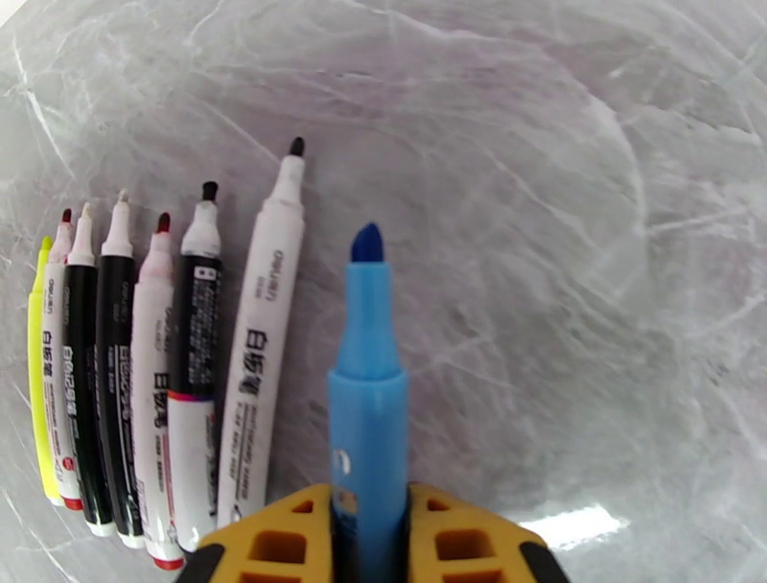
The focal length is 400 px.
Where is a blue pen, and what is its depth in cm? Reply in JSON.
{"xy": [368, 381], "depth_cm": 6.6}
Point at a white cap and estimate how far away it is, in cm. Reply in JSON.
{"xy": [118, 245], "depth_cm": 12.0}
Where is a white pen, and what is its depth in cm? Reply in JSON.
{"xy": [152, 296], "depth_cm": 11.3}
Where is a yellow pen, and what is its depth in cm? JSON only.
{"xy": [35, 296], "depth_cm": 12.3}
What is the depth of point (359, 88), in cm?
12.3
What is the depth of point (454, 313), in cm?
11.6
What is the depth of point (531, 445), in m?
0.110
